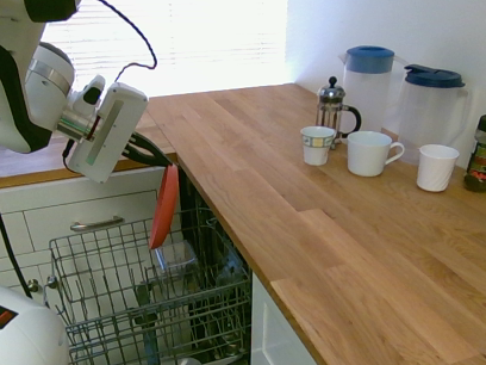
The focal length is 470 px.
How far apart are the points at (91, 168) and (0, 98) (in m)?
0.30
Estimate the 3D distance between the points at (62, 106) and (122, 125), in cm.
14.1
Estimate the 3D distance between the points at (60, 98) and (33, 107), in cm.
5.1
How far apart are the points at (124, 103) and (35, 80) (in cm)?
17.9
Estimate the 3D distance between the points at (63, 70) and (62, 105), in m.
0.05
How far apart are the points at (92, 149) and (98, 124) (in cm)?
5.7
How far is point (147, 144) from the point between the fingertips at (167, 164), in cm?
6.2
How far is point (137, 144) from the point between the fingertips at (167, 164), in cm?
7.5
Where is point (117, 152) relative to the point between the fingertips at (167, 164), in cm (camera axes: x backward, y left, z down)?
5.3, 9.0, -1.4
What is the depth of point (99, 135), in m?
0.89
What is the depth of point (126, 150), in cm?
92.5
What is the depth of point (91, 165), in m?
0.92
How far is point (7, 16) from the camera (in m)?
0.53
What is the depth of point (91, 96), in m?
0.84
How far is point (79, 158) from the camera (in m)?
0.91
